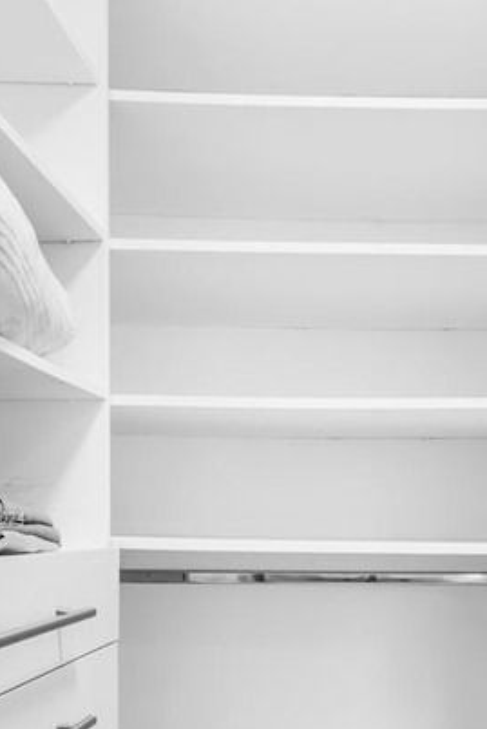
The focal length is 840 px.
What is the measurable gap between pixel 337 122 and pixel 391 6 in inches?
9.6

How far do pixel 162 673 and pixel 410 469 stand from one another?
74cm

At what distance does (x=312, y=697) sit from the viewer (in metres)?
1.82

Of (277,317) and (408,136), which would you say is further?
(277,317)

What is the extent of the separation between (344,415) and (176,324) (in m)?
0.55

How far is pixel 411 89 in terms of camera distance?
6.04 feet

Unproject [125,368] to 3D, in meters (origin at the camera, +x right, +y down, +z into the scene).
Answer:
(-0.26, 0.02, 1.98)

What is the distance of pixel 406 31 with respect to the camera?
1.69 m

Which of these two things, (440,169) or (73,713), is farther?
(440,169)

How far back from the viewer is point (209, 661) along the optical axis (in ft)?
6.14

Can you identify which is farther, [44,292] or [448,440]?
[448,440]

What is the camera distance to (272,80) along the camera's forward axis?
186cm

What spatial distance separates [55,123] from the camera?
5.19 ft

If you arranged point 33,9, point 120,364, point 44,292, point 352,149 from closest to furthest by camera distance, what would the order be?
point 44,292 < point 33,9 < point 352,149 < point 120,364

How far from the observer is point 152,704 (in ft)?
6.12

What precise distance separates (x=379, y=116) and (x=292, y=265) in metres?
0.29

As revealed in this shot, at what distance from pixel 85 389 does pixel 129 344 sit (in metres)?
0.60

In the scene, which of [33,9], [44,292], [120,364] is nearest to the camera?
[44,292]

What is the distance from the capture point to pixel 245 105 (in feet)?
5.16

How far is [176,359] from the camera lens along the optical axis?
197 centimetres

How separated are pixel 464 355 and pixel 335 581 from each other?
1.95 feet

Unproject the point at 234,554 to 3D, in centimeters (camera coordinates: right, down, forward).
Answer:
(-2, 44, 191)

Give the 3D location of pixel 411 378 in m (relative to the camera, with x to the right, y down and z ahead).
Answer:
(0.39, 0.04, 1.91)
